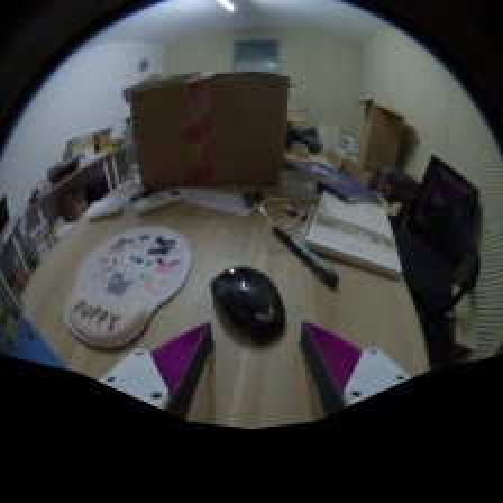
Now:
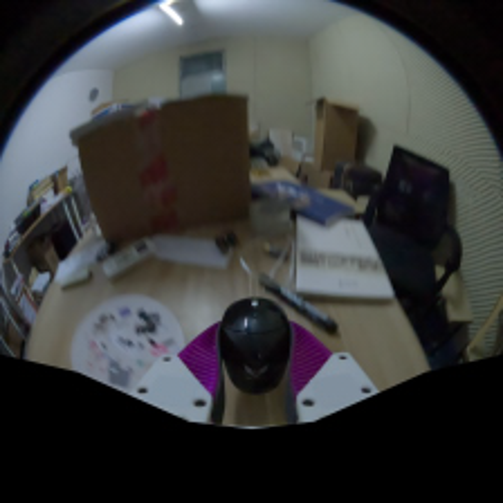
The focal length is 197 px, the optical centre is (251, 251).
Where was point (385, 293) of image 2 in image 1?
[393, 267]
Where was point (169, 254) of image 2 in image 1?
[198, 201]
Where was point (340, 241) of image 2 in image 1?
[359, 216]
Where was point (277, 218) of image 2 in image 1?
[303, 187]
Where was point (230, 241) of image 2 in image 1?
[256, 197]
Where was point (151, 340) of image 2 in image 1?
[160, 259]
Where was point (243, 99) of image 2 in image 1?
[285, 79]
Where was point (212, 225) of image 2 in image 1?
[243, 185]
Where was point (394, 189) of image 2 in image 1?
[426, 198]
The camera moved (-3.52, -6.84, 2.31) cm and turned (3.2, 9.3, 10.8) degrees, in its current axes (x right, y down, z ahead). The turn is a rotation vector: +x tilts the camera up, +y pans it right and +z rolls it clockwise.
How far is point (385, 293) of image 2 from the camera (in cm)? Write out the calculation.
Same point in image 1: (393, 267)
Lens distortion: too large to triangulate
Depth ≈ 26.6 cm
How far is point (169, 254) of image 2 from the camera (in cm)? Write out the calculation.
Same point in image 1: (198, 201)
Lens distortion: too large to triangulate
Depth ≈ 39.5 cm
